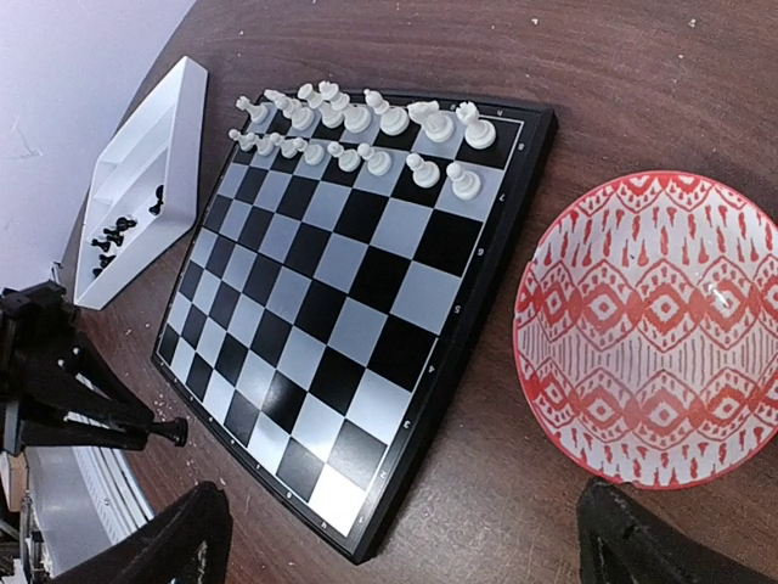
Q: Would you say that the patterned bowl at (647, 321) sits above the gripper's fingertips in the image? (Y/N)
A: Y
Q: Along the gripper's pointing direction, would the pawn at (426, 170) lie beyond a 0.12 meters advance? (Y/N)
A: Y
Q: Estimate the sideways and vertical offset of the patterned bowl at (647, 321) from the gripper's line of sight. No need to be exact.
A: right by 0.11 meters and up by 0.01 meters
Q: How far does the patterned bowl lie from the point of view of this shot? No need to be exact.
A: approximately 0.16 meters
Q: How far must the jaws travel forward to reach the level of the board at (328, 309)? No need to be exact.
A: approximately 0.16 meters
